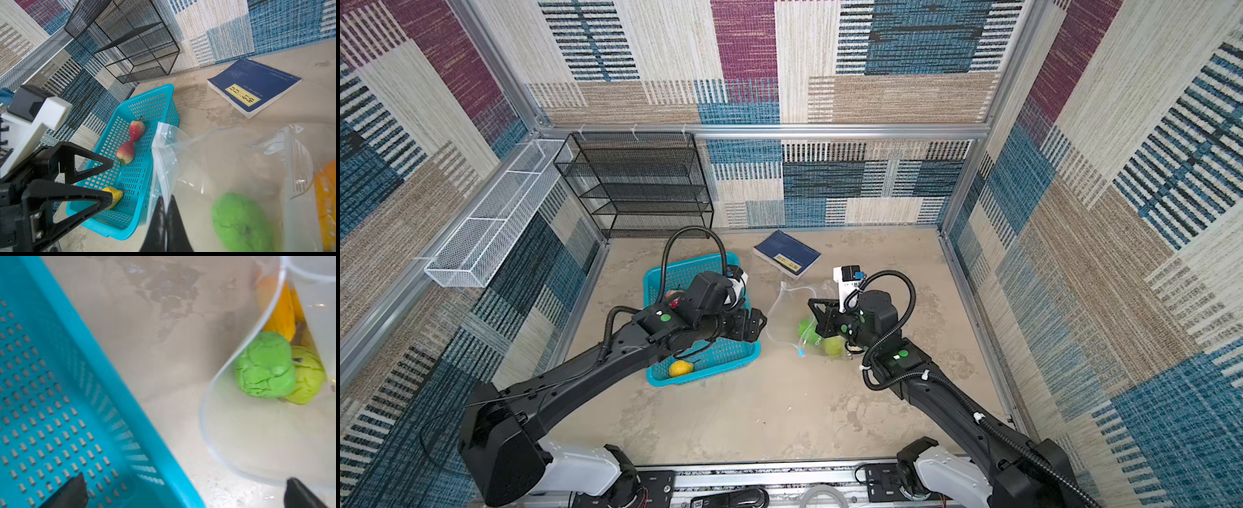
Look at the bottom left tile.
Prompt: How should I move — left/right, up/down — so the gripper aims at the basket at pixel (115, 384)?
(a) right: 2 inches; up: 0 inches (b) left: 2 inches; up: 0 inches
Response: (b)

Prompt: How far forward until the jaws are level with the basket at pixel (115, 384)?
(a) 2 inches (b) 3 inches
Response: (b)

